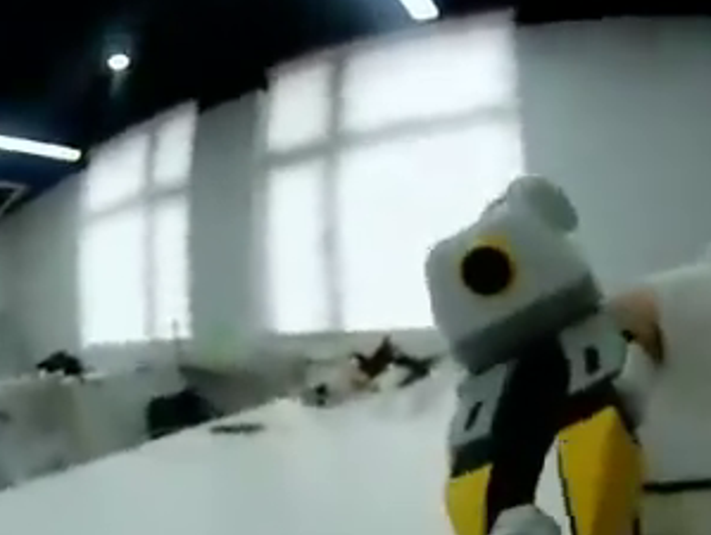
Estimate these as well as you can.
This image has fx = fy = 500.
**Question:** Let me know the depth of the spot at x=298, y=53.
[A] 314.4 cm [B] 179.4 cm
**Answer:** A

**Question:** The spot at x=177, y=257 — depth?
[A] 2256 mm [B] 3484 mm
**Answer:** B

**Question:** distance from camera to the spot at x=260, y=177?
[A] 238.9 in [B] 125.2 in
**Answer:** B

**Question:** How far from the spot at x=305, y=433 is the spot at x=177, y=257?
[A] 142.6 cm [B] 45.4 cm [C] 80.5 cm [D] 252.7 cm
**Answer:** D

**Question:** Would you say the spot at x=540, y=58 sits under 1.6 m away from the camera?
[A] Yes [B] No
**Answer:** B

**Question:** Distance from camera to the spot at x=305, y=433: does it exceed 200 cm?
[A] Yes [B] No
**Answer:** B

